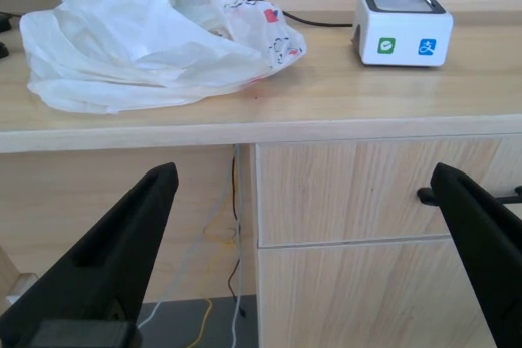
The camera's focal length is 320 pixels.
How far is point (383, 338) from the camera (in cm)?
56.0
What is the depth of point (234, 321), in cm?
111.9
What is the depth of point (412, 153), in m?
0.323
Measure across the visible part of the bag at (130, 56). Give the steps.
Actual span ≈ 27.8 cm
Endpoints: (27, 56), (301, 56)
Apparent span = 301 − 27 = 274 px
